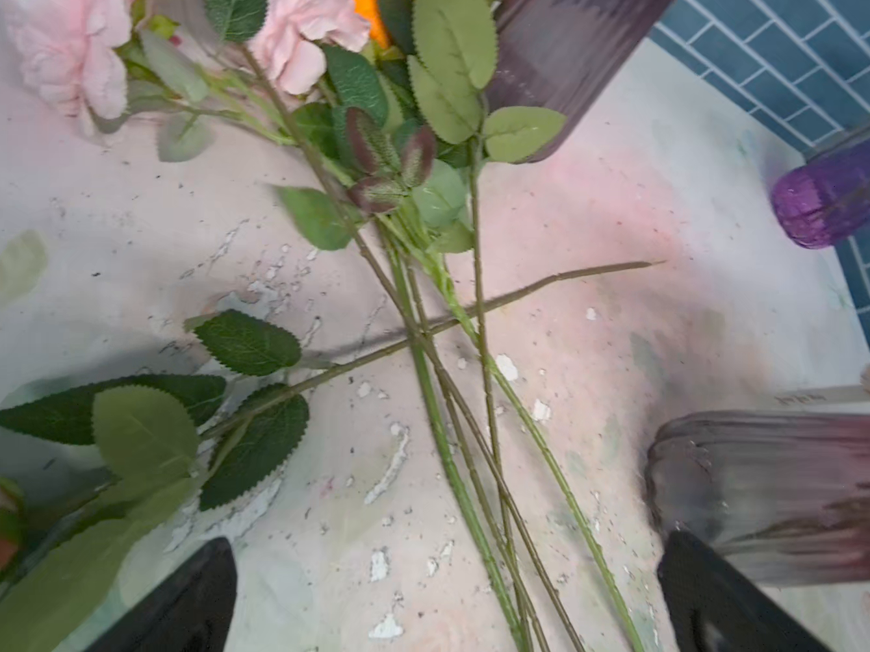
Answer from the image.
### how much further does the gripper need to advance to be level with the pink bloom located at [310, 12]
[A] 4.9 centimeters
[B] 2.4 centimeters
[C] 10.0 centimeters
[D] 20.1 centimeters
D

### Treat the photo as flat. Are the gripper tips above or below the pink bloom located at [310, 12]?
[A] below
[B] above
A

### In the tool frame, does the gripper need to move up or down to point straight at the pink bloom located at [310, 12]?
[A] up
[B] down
A

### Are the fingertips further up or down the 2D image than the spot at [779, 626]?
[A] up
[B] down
A

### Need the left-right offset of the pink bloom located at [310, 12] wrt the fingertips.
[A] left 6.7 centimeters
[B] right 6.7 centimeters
A

